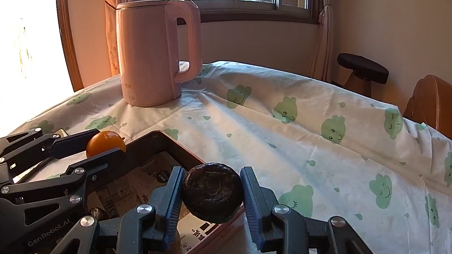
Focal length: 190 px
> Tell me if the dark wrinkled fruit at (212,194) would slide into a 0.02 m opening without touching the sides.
No
